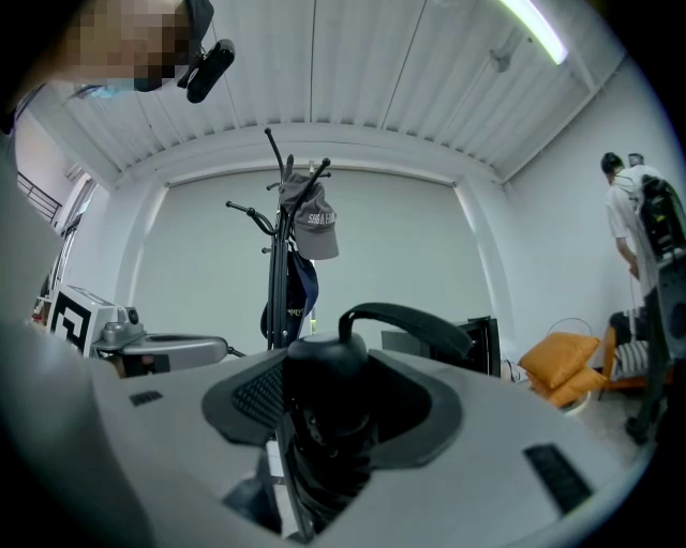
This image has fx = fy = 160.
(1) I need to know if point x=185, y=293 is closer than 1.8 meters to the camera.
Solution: yes
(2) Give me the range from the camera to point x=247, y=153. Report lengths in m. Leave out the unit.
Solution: 1.286
